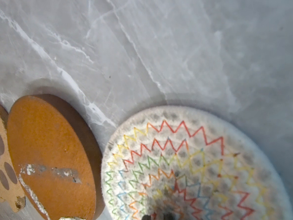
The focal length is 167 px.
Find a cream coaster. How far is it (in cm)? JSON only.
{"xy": [198, 151], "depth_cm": 7.7}
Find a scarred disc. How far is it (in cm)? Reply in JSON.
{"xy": [51, 159], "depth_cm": 12.6}
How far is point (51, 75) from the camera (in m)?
0.121
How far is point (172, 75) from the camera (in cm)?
8.2
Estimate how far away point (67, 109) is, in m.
0.113
